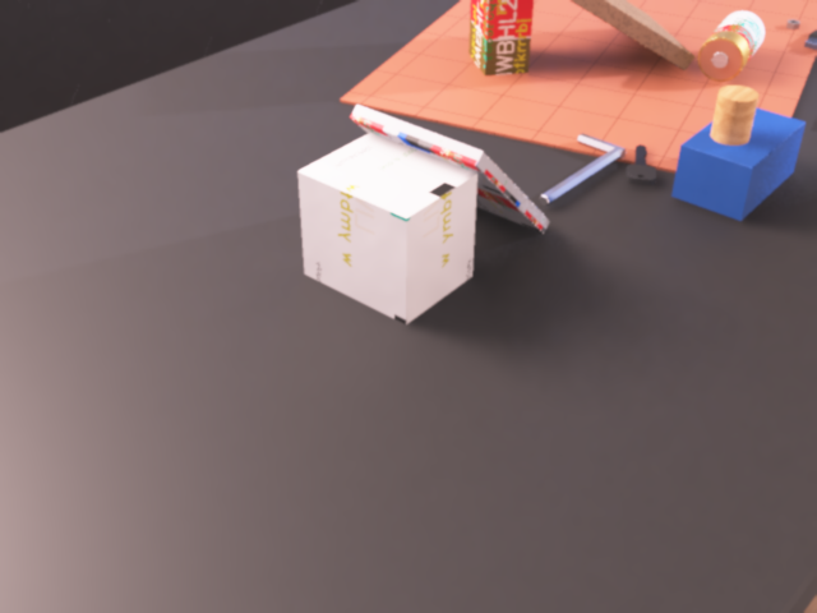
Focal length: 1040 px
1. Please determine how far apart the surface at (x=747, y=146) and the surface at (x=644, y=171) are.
roughly 6.5 cm
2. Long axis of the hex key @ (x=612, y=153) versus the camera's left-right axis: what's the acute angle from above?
roughly 49 deg
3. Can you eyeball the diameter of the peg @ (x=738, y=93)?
roughly 2.2 cm
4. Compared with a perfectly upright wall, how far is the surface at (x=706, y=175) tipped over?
roughly 0 deg
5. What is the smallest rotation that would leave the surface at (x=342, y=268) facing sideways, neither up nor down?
roughly 0 deg
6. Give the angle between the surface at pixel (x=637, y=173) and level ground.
roughly 2 deg
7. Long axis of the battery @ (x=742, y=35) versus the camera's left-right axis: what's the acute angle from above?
roughly 61 deg
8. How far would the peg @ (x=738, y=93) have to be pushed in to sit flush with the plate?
roughly 2.8 cm
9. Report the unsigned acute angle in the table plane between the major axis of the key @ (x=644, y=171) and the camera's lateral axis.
roughly 79 deg
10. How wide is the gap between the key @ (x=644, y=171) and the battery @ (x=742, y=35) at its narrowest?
roughly 12.8 cm
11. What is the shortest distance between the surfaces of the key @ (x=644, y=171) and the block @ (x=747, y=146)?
roughly 1.5 cm
